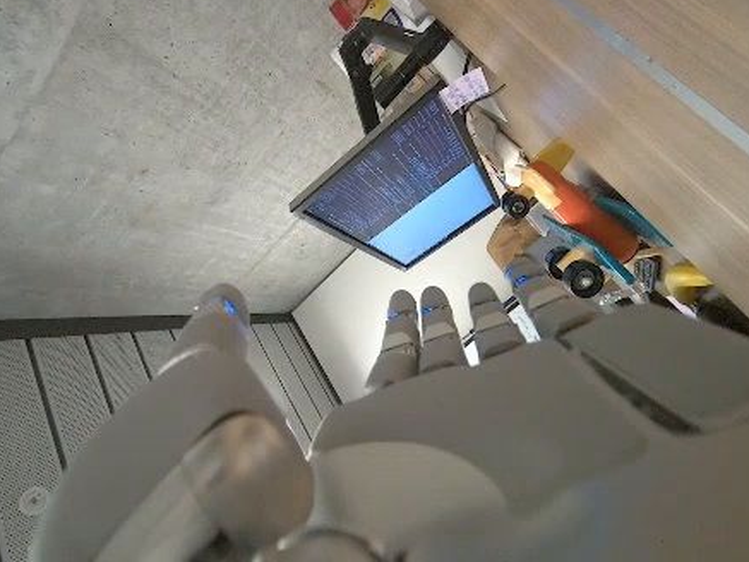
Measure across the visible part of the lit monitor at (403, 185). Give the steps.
Physical size ≈ 35.8 cm
Endpoints: (334, 233), (470, 141)
Apparent size = √((470 − 334)² + (233 − 141)²) = 164 px
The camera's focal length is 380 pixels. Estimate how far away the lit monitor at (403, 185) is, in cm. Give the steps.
Distance = focal length × physical size ÷ apparent size = 380 × 35.8 ÷ 164 = 83.0 cm
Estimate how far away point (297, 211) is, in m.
0.79
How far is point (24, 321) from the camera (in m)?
1.39
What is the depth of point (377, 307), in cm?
249.4
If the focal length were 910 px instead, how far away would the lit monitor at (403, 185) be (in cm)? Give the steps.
Distance = focal length × physical size ÷ apparent size = 910 × 35.8 ÷ 164 = 198.6 cm
